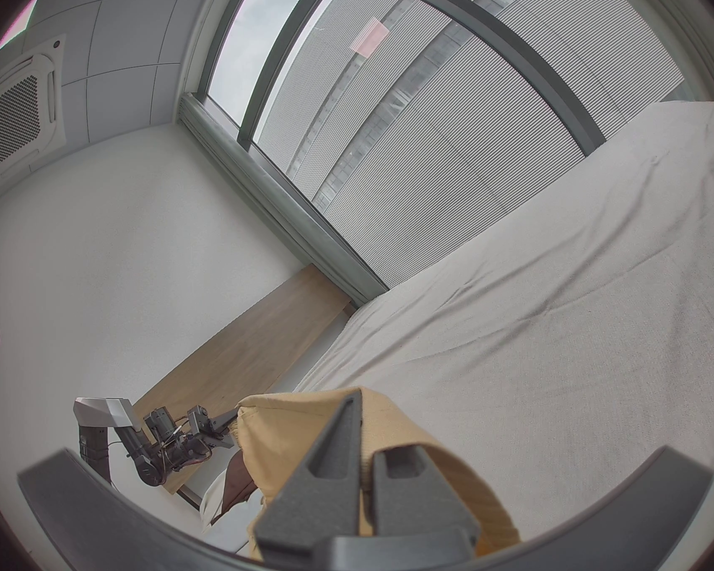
Estimate how far from the lens point (344, 141) is. Use cm.
Answer: 108.5 cm
How much is the distance from point (281, 108) to point (470, 362)? Use cm.
Answer: 168.8 cm
Where along the depth axis is point (470, 362), counting from the camera? Use cm.
Answer: 33.8 cm
Point (179, 167) is how far from the camera? Use cm.
Answer: 125.8 cm
How far does point (407, 361) lie from the point of view of this shot? Use cm.
Answer: 50.6 cm
farther from camera: point (317, 174) than point (289, 380)? Reply YES or NO.
Answer: YES
